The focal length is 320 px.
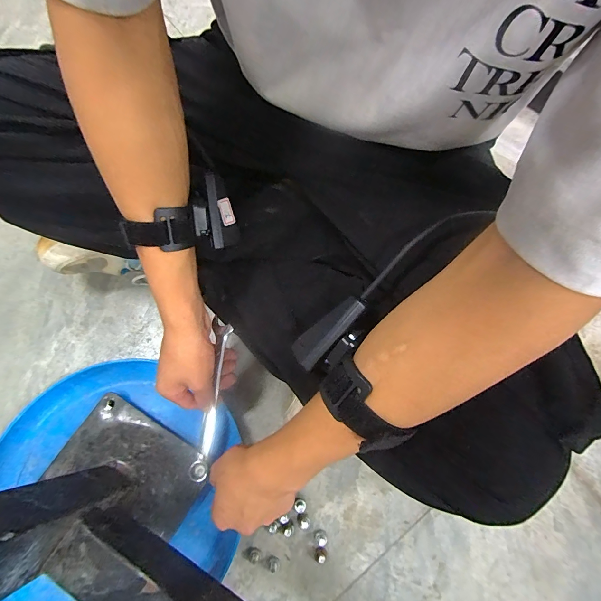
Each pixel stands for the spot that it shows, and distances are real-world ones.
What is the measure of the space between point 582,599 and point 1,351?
0.766 meters

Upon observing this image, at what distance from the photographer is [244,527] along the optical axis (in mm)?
293

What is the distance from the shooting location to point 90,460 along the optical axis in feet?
1.201

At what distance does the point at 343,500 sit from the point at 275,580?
0.111m

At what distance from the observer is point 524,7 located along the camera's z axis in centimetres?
13.9

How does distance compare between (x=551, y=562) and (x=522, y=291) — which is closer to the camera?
(x=522, y=291)

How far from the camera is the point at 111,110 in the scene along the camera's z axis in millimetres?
215

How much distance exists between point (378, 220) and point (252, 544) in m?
0.382

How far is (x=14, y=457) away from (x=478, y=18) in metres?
0.578

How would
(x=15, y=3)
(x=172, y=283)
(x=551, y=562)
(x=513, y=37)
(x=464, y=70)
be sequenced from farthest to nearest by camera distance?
(x=15, y=3) → (x=551, y=562) → (x=172, y=283) → (x=464, y=70) → (x=513, y=37)

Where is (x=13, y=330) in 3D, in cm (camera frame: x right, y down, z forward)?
(-39.0, 4.0, 43.8)

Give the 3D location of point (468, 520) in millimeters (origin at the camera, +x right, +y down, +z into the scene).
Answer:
(113, 148, 218)

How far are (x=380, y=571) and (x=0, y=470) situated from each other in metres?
0.451

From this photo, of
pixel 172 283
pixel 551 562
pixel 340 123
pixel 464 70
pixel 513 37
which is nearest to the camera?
pixel 513 37

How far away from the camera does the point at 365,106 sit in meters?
0.229

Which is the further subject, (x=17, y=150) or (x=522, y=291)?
(x=17, y=150)

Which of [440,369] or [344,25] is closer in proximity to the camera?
[440,369]

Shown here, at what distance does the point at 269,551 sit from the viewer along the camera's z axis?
0.366 m

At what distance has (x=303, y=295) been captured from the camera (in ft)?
0.986

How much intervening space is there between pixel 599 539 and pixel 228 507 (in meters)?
0.429

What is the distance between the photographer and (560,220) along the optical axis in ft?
0.458

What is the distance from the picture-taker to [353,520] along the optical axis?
38.1 cm

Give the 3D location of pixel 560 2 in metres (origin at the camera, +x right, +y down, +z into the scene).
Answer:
(0.105, -0.120, 0.130)
